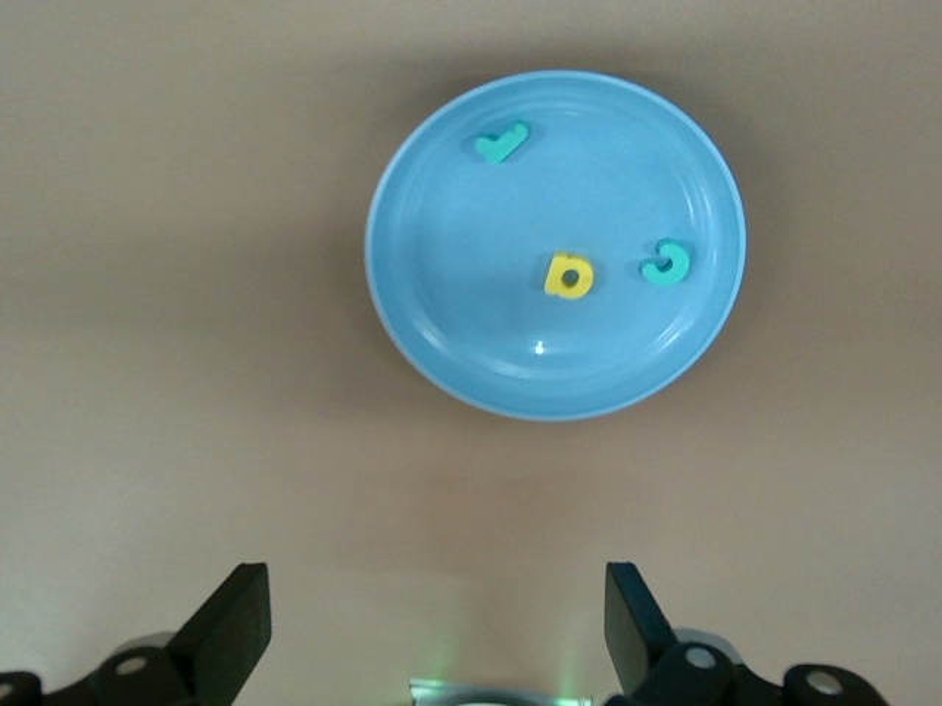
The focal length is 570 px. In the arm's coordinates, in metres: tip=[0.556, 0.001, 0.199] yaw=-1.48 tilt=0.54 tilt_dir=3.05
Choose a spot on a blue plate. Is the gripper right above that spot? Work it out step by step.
Blue plate: pixel (607, 175)
Where the gripper would land: (491, 271)
Error right in the picture: about 0.059 m
Error up in the picture: about 0.054 m
Picture right, in the arm's axes = (cos(yaw), sin(yaw)) = (cos(-1.48), sin(-1.48)) = (0.091, -0.996)
Picture up, in the arm's axes = (-sin(yaw), cos(yaw)) = (0.996, 0.091)
Move = error right * picture right + error up * picture up = 0.059 * (0.091, -0.996) + 0.054 * (0.996, 0.091) = (0.059, -0.054) m
Target = tip + move = (0.556, 0.001) + (0.059, -0.054) = (0.615, -0.053) m
Length of the move = sqrt(0.059^2 + (-0.054)^2) = 0.080 m
Lined up (within 0.02 m)? 0.080 >= 0.02, so no
